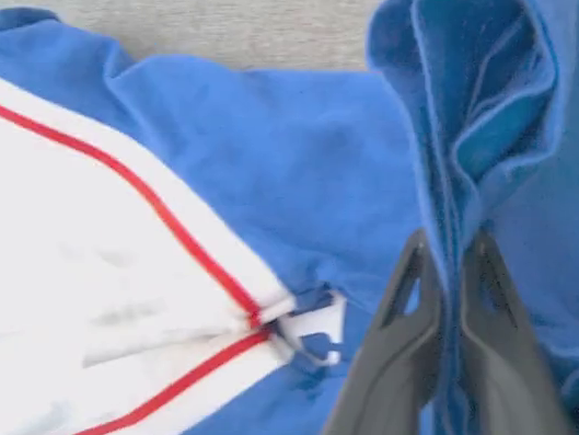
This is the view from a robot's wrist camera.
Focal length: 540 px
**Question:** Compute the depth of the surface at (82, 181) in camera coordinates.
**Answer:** 235 millimetres

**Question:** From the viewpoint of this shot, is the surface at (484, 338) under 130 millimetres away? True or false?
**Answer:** true

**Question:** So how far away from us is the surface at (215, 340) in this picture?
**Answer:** 203 millimetres

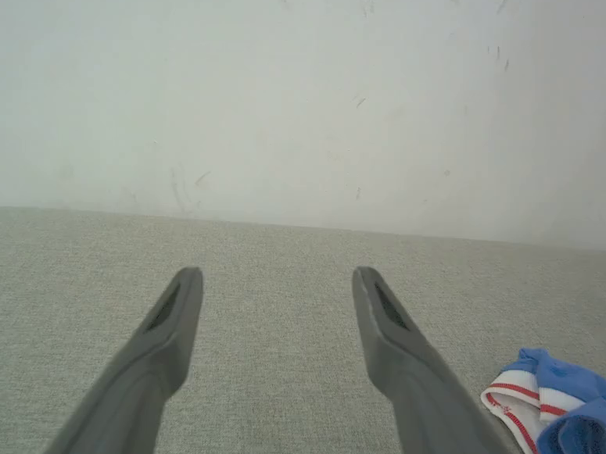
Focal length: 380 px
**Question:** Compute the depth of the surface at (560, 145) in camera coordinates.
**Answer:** 575 millimetres

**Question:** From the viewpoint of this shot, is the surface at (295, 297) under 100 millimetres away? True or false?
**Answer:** false

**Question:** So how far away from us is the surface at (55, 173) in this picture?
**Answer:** 521 millimetres

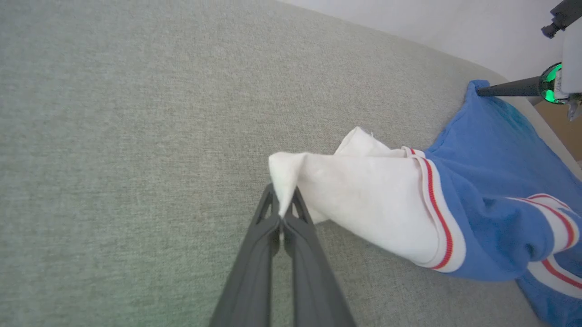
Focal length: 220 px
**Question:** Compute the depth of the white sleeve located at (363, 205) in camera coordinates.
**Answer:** 110 millimetres

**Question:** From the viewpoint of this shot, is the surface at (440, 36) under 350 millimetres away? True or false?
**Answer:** false

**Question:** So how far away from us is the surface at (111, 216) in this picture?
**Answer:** 103 millimetres

